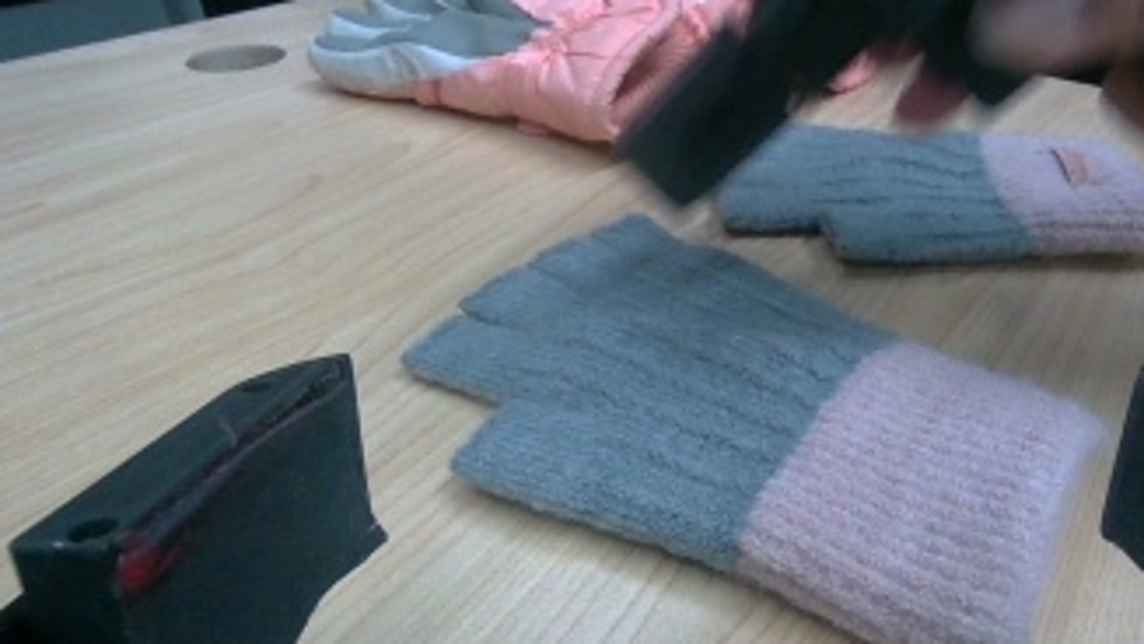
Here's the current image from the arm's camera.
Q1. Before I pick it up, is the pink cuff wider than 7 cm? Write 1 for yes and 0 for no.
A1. 0

